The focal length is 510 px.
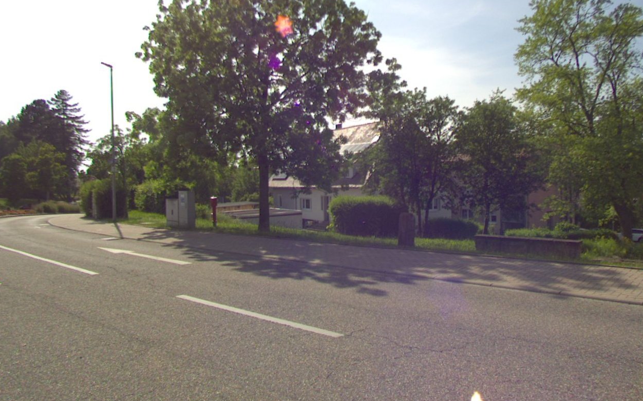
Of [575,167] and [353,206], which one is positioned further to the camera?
[575,167]

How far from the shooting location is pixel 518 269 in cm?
857

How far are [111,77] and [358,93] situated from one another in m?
12.8

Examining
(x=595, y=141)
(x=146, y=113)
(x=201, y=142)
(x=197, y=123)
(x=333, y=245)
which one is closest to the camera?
(x=333, y=245)

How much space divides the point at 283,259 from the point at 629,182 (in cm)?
3083

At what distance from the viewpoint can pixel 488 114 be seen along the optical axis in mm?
28633

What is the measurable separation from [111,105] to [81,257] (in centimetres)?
1511

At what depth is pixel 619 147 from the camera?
27.6 m

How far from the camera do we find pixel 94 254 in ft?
41.7

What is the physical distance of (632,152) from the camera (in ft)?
89.8

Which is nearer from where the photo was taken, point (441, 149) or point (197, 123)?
point (197, 123)

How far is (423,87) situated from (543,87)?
28.4 feet

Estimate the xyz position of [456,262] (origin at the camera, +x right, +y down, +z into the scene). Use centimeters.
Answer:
(250, 112, 947)

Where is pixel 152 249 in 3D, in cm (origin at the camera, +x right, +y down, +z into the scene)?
(-439, 124, 1359)

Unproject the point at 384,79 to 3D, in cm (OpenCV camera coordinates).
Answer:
(248, -463, 1982)

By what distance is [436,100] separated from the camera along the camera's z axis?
90.2ft

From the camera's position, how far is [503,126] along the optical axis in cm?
2646

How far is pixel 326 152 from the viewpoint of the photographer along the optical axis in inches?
668

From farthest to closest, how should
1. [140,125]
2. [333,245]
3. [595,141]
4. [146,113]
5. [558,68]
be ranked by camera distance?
[595,141]
[558,68]
[146,113]
[140,125]
[333,245]

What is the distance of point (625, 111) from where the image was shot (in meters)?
29.7

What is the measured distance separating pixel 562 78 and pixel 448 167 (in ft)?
29.9

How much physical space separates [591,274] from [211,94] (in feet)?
41.8

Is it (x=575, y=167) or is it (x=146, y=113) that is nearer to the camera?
(x=146, y=113)
